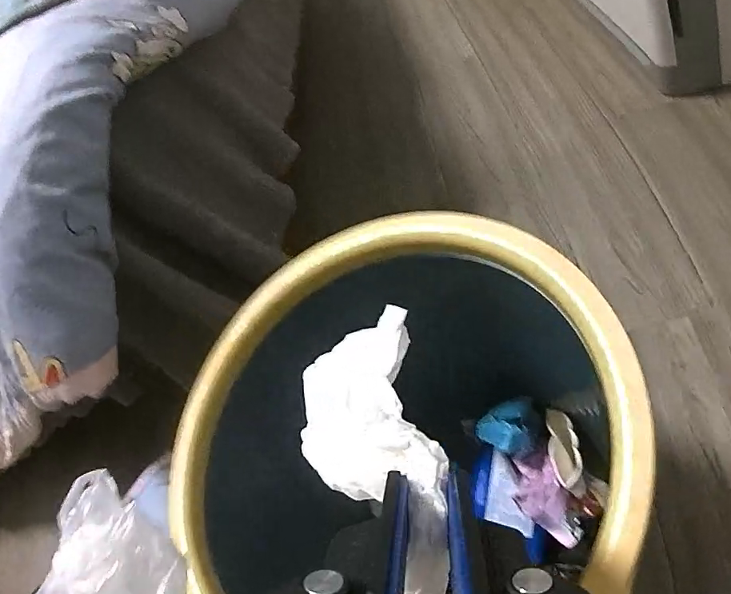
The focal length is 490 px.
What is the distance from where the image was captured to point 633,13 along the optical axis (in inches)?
19.98

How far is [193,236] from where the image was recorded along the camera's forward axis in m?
0.416

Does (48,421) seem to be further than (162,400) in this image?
No

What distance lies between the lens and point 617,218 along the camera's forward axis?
497mm

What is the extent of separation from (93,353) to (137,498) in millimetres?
124

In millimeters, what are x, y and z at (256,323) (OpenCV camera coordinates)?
(-67, 15, 299)

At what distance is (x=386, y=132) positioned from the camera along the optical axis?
2.610 feet

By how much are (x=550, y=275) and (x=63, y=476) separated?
1.040m

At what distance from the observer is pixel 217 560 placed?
0.243 m

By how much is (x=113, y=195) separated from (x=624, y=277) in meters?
0.485

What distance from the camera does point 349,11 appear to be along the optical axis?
122.1cm

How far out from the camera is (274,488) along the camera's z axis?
31.0 cm

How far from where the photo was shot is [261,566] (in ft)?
0.866

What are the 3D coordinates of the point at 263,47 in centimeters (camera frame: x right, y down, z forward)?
(-17.7, -41.7, 73.3)

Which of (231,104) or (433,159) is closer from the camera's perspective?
(231,104)

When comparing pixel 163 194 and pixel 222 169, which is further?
pixel 222 169

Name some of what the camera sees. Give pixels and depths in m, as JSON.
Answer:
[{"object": "open bin", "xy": [217, 362], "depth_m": 0.296}, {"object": "plastic bag", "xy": [98, 551], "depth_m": 0.131}, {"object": "white crumpled tissue", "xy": [366, 407], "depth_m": 0.139}]

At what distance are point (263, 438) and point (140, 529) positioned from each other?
0.174 metres
